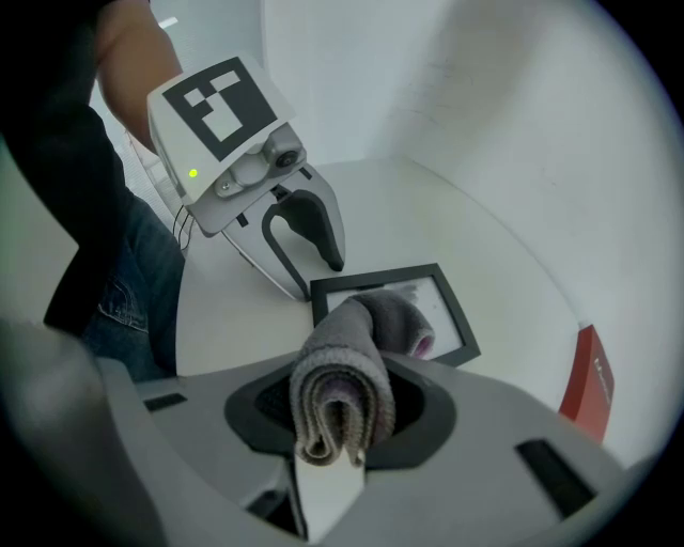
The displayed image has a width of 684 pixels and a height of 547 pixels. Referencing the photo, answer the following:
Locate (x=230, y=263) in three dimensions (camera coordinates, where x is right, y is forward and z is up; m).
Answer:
(-0.153, 0.194, 0.009)

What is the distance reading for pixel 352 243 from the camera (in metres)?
0.216

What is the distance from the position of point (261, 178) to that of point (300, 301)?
0.372ft

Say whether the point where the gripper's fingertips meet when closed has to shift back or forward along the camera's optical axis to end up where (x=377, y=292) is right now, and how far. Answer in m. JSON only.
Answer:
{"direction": "forward", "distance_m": 0.029}

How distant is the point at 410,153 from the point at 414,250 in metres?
0.425

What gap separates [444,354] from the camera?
0.127 meters

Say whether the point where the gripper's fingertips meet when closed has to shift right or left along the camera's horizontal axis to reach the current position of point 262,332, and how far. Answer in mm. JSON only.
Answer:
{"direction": "left", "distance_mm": 73}

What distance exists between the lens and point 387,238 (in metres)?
0.222

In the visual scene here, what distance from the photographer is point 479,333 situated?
14.3 cm

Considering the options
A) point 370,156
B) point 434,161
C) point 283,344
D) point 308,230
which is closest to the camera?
point 283,344

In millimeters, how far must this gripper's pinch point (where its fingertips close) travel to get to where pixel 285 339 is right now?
61

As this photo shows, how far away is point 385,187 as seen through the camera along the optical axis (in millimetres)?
312

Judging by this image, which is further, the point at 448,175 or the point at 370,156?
the point at 370,156

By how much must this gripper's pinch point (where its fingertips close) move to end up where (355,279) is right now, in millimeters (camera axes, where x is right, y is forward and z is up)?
(20, 66, 43)

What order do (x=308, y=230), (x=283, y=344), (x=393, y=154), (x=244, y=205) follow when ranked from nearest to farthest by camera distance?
1. (x=244, y=205)
2. (x=283, y=344)
3. (x=308, y=230)
4. (x=393, y=154)

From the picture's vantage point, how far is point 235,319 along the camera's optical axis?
150 millimetres

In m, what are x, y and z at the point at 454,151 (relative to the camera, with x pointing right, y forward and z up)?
(0.283, 0.303, 0.301)

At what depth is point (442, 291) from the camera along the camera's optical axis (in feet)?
0.533

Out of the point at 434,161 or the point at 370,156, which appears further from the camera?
the point at 370,156

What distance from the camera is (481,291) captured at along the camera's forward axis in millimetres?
174

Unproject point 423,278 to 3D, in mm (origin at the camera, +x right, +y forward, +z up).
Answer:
(94, 177, -9)

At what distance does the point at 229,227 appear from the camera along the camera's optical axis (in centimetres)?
10.4

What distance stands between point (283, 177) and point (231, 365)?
18.1cm

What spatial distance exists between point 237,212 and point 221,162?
0.042m

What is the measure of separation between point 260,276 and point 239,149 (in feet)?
0.464

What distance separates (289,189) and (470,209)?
36.4cm
